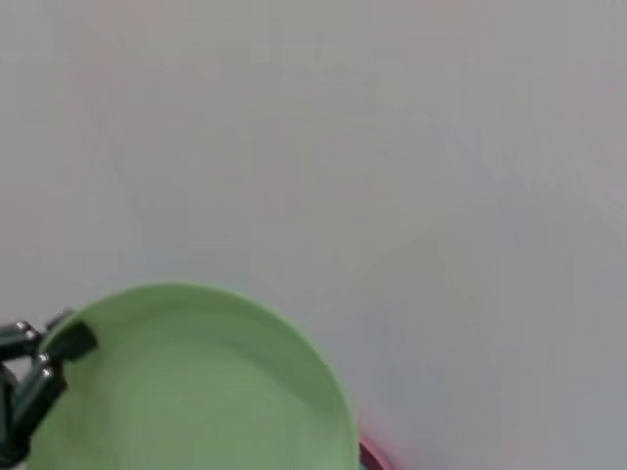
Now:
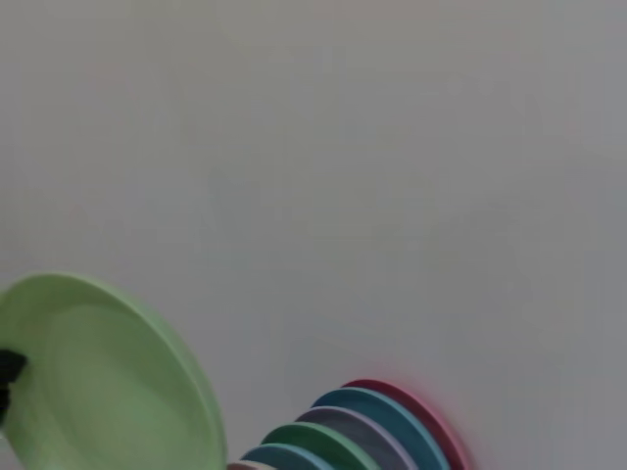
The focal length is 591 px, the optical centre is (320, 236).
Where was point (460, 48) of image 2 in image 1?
[386, 89]
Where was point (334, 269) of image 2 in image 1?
[269, 306]
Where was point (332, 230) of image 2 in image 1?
[266, 266]
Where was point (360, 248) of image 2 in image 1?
[294, 284]
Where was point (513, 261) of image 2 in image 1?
[443, 297]
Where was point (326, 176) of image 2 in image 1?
[259, 212]
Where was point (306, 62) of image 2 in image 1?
[234, 98]
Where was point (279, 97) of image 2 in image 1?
[209, 133]
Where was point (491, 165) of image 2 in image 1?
[419, 203]
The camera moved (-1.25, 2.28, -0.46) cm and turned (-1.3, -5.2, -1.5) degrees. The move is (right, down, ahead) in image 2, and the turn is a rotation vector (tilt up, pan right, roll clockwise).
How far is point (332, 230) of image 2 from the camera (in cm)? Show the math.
Match in image 1: (266, 266)
Lens distortion: small
With the camera's turn undone = (266, 266) rotated by (1.3, 5.2, 1.5) degrees = (319, 252)
Disparity in y = 252 − 230 = 22 px
Pixels from centre = 252 − 236 = 16 px
Depth = (focal length × move down − pixels from centre × move ahead) / disparity = (591 × 2.28 − 16 × (-0.46)) / 22 = (1347.48 − (-7.36)) / 22 = 1354.84 / 22 = 61.6 cm
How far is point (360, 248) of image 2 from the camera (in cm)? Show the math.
Match in image 1: (294, 284)
Lens distortion: small
With the camera's turn undone = (294, 284) rotated by (1.3, 5.2, 1.5) degrees = (347, 271)
Disparity in y = 271 − 248 = 23 px
Pixels from centre = 271 − 236 = 35 px
Depth = (focal length × move down − pixels from centre × move ahead) / disparity = (591 × 2.28 − 35 × (-0.46)) / 23 = (1347.48 − (-16.1)) / 23 = 1363.58 / 23 = 59.3 cm
